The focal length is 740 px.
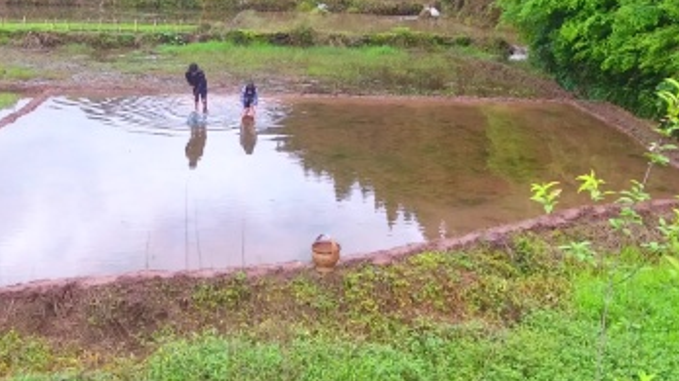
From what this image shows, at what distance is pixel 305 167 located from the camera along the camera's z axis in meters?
13.6

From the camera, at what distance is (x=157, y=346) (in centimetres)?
717

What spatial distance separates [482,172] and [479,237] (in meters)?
3.95

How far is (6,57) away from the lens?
2387 cm

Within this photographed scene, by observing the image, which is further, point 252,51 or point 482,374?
point 252,51

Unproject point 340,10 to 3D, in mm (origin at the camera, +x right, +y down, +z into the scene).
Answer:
(14, -9225, 37630)

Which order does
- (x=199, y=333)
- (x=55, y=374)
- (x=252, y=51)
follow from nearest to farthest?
(x=55, y=374) < (x=199, y=333) < (x=252, y=51)

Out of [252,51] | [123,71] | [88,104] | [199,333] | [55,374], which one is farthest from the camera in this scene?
[252,51]

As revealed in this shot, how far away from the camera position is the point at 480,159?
14703 millimetres

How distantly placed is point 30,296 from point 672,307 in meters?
6.82

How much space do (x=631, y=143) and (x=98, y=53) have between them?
1767 centimetres

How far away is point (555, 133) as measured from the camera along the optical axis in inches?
668

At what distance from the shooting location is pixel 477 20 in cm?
3451

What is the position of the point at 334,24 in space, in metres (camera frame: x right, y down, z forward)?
(-0.25, -7.40, 32.68)

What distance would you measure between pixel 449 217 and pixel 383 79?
11304 millimetres

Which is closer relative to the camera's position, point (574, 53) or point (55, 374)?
point (55, 374)

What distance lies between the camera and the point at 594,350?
7331mm

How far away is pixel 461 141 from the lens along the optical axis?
1591 cm

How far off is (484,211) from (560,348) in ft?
15.1

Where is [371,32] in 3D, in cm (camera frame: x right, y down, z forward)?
(124, -632, 2950)

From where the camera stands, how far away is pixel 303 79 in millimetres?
21768

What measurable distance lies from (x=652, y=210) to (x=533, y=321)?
15.1 feet

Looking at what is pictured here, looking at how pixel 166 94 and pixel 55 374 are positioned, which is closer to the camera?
pixel 55 374
